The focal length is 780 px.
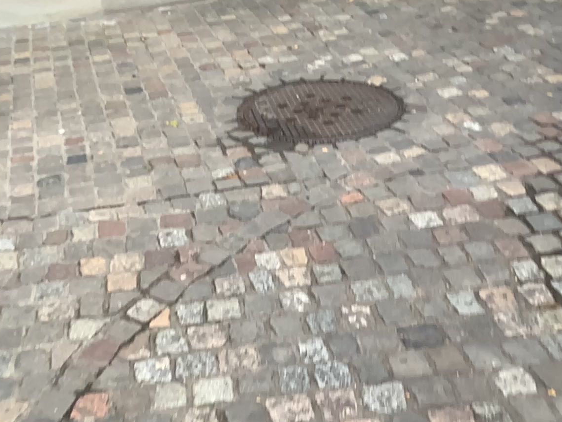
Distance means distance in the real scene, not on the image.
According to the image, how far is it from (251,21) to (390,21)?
0.84 meters

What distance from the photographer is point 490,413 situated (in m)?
1.86

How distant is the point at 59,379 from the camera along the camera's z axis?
1.97 metres

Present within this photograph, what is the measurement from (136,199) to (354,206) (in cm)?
77

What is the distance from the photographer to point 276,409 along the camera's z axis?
6.17 feet

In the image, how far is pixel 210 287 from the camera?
231cm

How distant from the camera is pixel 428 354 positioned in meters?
2.04

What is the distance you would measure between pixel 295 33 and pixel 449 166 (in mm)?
1820

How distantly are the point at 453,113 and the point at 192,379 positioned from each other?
72.9 inches

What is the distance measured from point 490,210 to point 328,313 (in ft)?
2.57

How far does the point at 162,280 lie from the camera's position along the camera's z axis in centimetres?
234

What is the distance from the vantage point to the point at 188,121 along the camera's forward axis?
336 cm

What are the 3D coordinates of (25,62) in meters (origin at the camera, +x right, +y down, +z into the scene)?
(-1.38, -0.80, 4.21)

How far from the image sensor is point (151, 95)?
3660mm

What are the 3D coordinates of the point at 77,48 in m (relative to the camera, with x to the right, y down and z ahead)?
(-1.16, -0.93, 4.41)

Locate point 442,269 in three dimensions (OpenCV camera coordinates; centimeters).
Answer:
(49, 18, 237)

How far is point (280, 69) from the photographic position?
390 centimetres

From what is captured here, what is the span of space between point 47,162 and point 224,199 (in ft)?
2.57
